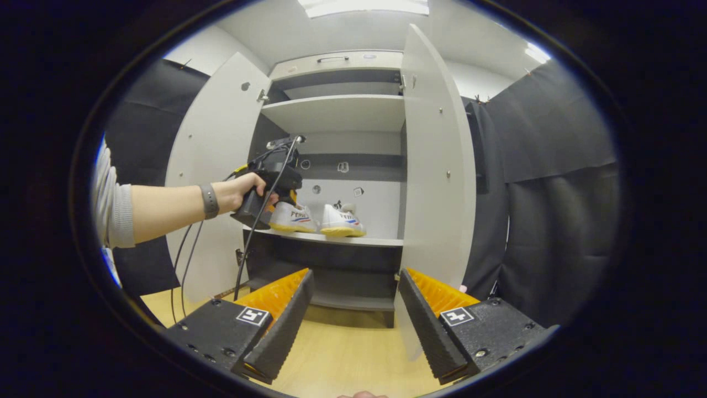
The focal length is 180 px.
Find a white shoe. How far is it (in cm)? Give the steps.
Location: (342, 224)
Endpoints: (323, 220), (359, 220)
Size in the image = 359 − 323 = 36 px
Real size ≈ 9.1 cm
Depth = focal length × real size ÷ size in the image = 180 × 9.1 ÷ 36 = 45.5 cm
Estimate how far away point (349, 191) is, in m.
0.708
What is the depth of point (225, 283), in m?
0.346
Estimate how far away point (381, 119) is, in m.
0.565
